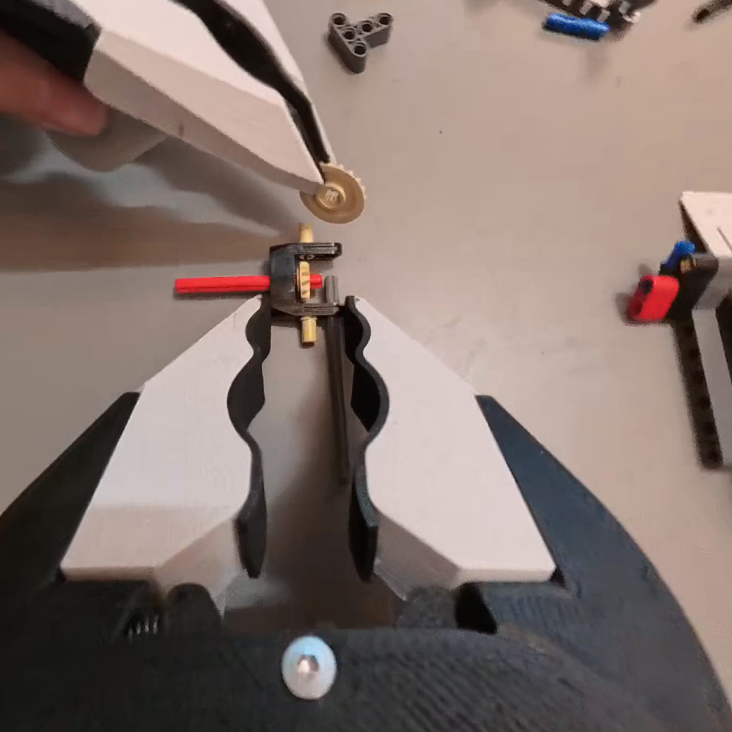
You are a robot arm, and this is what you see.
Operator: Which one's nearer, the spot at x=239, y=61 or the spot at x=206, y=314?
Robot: The spot at x=239, y=61
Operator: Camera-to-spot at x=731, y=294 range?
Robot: 0.167 m
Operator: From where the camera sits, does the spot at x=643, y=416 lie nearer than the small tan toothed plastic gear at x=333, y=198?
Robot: No
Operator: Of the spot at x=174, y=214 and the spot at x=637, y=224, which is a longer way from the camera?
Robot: The spot at x=637, y=224
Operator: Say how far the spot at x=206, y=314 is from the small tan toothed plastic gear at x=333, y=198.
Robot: 0.056 m
